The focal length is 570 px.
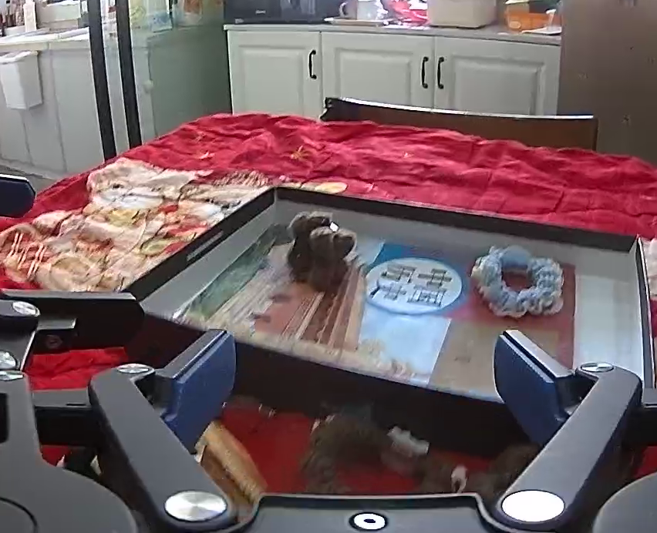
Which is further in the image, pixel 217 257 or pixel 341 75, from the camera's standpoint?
pixel 341 75

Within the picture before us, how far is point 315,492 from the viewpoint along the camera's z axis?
0.250 meters

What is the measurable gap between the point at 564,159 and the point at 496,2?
1.497m

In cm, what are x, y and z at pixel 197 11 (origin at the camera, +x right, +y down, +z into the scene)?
(-57.1, -105.9, 221.4)

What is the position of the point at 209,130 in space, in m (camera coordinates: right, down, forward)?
(-0.175, -0.195, 0.809)

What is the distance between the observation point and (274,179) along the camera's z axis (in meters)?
0.641

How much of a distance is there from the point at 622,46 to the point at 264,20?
4.717 feet

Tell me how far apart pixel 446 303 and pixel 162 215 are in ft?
1.026

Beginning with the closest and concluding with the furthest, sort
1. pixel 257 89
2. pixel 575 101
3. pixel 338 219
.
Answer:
pixel 338 219 < pixel 575 101 < pixel 257 89

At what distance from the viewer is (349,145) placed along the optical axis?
0.730m

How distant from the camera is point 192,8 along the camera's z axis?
2.191 metres

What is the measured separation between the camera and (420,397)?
274 mm

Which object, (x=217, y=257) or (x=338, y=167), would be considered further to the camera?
(x=338, y=167)

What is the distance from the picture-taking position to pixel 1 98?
116.47 inches

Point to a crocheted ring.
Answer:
(516, 279)

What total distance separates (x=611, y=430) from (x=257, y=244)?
42.8cm

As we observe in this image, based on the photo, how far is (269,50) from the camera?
7.121ft

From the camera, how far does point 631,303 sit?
0.360 meters
